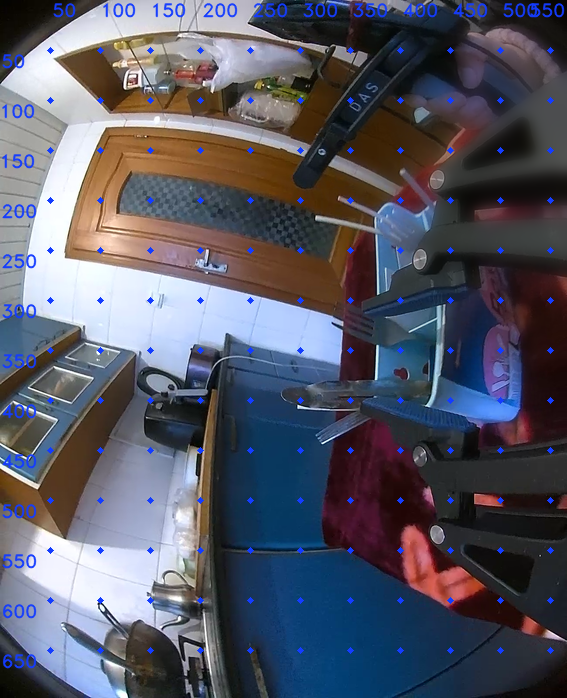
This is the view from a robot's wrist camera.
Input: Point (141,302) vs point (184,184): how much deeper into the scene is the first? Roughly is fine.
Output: around 177 mm
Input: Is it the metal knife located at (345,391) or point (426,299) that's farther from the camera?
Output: the metal knife located at (345,391)
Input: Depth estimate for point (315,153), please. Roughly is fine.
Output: around 146 mm
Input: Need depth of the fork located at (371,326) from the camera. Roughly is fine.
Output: around 195 mm
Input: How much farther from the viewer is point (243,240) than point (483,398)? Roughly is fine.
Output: around 1196 mm
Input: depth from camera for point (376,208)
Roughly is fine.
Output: around 1416 mm
